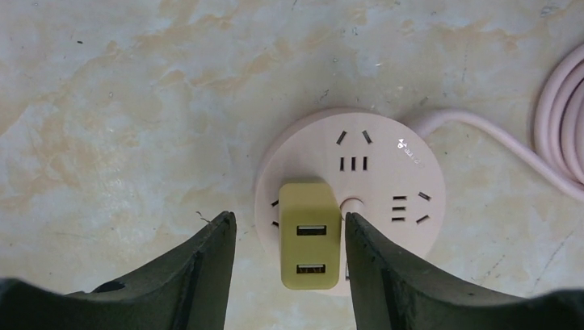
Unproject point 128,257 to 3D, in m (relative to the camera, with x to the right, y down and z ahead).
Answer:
(-0.105, 0.059, 0.219)

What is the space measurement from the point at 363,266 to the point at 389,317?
0.029 metres

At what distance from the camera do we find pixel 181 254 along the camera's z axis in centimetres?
9.7

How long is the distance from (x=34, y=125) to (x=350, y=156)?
18.0cm

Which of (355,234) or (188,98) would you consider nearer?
(355,234)

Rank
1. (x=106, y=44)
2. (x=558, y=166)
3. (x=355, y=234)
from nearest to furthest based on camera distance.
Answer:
1. (x=355, y=234)
2. (x=106, y=44)
3. (x=558, y=166)

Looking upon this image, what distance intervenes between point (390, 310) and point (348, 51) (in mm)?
156

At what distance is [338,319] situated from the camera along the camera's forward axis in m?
0.240

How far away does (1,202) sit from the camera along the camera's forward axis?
0.674 ft

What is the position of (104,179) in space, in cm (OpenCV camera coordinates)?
(-11.2, 0.9, 20.7)

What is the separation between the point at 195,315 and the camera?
3.39 inches

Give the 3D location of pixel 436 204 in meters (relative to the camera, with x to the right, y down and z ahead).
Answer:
(0.081, 0.022, 0.195)

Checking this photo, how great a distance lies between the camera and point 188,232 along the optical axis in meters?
0.218

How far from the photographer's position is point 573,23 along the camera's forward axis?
208 mm

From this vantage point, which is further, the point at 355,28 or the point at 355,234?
the point at 355,28

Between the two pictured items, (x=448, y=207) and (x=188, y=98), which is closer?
(x=188, y=98)

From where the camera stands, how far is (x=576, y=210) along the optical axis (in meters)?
0.236

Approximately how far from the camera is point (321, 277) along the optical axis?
0.149 m

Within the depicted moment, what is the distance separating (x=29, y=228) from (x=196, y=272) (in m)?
0.184

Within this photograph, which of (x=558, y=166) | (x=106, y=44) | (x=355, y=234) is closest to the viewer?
(x=355, y=234)

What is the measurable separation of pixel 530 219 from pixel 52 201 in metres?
0.308

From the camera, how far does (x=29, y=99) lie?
0.638ft

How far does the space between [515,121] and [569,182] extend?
0.181ft
